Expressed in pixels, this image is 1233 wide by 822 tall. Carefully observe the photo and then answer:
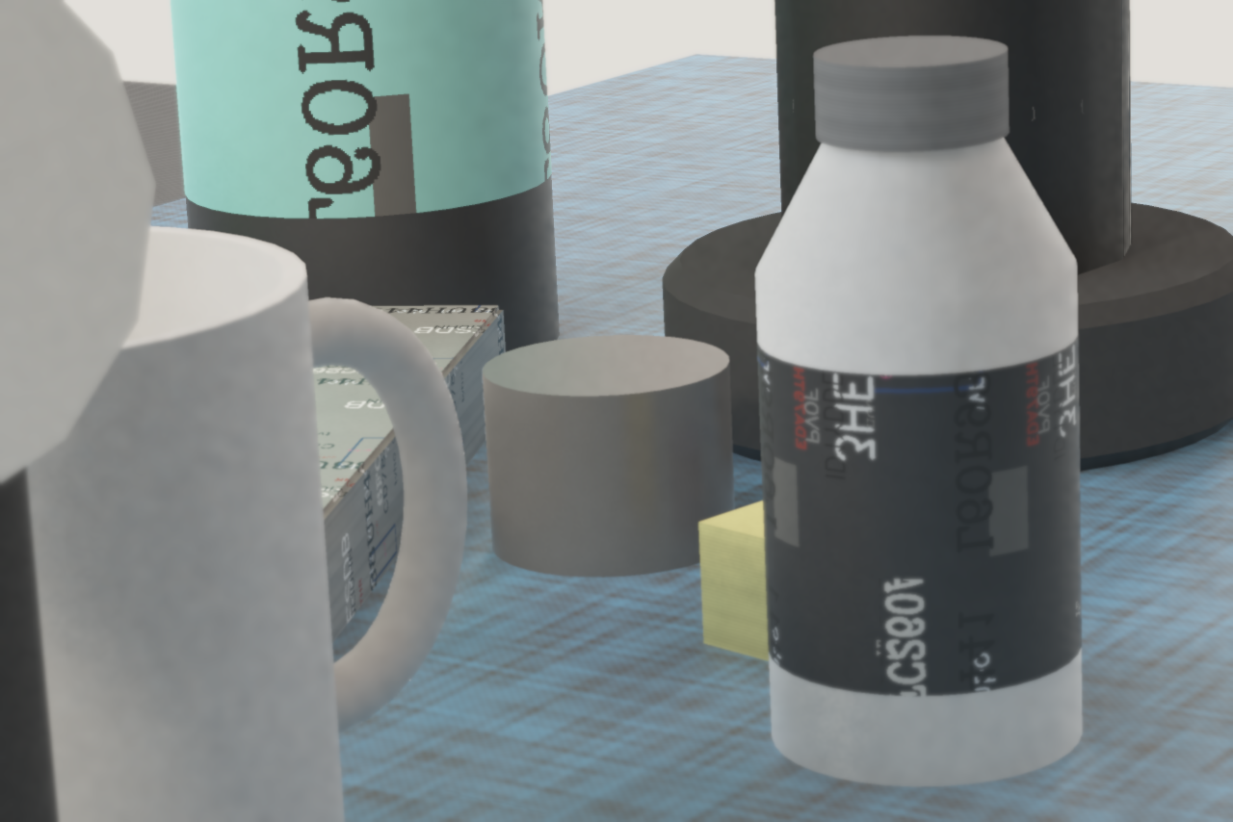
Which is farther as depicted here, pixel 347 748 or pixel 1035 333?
pixel 347 748

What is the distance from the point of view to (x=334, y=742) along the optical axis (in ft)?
1.606

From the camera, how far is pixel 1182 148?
1.041 metres

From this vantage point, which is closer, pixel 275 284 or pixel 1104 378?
pixel 275 284

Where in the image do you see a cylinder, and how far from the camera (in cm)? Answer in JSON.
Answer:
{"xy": [607, 452], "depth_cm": 65.0}

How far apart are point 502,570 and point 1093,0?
175 millimetres

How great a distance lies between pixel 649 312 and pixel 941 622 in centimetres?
33.6

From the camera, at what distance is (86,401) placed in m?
0.340

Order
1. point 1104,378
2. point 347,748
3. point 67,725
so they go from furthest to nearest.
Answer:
point 1104,378 > point 347,748 > point 67,725

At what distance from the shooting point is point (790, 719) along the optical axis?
0.556 m

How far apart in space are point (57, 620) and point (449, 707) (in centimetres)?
15.4

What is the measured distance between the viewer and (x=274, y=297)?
1.521ft

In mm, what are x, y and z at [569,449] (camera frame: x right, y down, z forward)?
(-9, 7, 651)

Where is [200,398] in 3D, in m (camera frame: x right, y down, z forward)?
(-0.054, -0.002, 0.449)

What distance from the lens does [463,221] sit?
31.63 inches

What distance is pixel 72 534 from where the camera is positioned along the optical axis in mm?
442

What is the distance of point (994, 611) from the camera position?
0.538 metres

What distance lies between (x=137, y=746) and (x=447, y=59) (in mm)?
363
